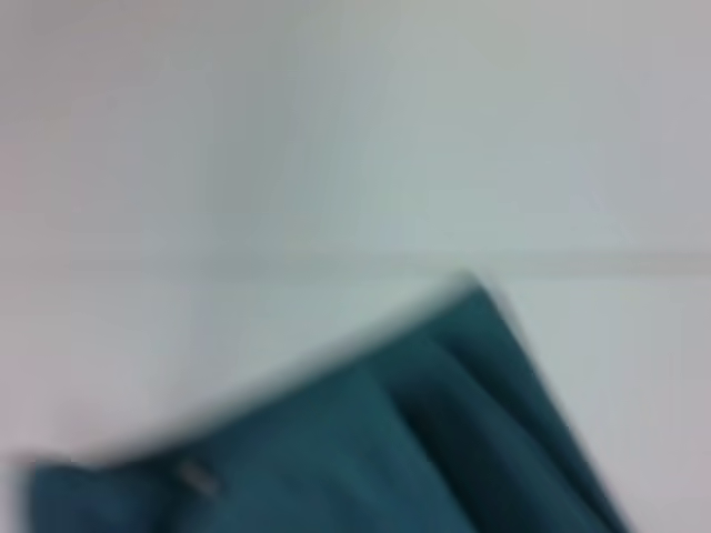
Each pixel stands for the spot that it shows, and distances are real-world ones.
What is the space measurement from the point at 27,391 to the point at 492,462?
334 millimetres

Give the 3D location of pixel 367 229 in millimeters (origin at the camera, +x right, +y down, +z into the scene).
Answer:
(3, -26, 445)

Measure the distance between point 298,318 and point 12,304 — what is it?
0.828 feet

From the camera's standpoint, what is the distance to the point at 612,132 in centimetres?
41.6

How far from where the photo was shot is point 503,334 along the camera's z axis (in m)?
0.373

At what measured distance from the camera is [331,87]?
525mm

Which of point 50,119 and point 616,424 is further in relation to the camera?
point 50,119

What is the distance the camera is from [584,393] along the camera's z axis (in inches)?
13.52

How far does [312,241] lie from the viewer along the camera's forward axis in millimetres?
456

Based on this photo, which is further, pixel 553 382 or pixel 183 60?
pixel 183 60

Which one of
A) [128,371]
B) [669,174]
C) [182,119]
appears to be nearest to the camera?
[669,174]

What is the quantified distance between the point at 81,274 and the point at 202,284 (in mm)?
114

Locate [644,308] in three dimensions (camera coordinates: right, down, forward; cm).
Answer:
(14.8, 2.1, 35.5)

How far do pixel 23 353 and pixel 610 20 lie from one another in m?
0.479

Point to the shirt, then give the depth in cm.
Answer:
[367, 455], 36.5 cm

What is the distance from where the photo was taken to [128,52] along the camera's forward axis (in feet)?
2.114

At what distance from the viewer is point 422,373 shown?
37.7cm

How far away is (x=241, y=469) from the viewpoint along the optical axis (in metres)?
0.386
